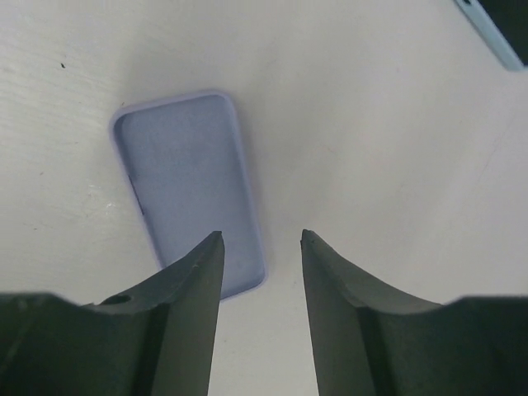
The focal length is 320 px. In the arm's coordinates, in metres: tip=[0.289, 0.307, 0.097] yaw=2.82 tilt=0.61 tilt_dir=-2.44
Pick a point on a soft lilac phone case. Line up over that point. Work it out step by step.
Soft lilac phone case: at (190, 186)
Spot straight below the gripper: (222, 187)
Error right in the picture ≈ -0.021 m
Error up in the picture ≈ 0.003 m
Picture right, in the arm's axes = (cos(yaw), sin(yaw)) = (cos(2.82), sin(2.82)) = (-0.949, 0.316)
Picture up, in the arm's axes = (-sin(yaw), cos(yaw)) = (-0.316, -0.949)
Move = error right × picture right + error up × picture up = -0.021 × (-0.949, 0.316) + 0.003 × (-0.316, -0.949) = (0.019, -0.009) m
New position = tip + move = (0.289, 0.307) + (0.019, -0.009) = (0.308, 0.298) m
Distance to move = √(0.019² + (-0.009)²) = 0.021 m
Already lined up (within 0.02 m)? 0.021 ≥ 0.02, so no
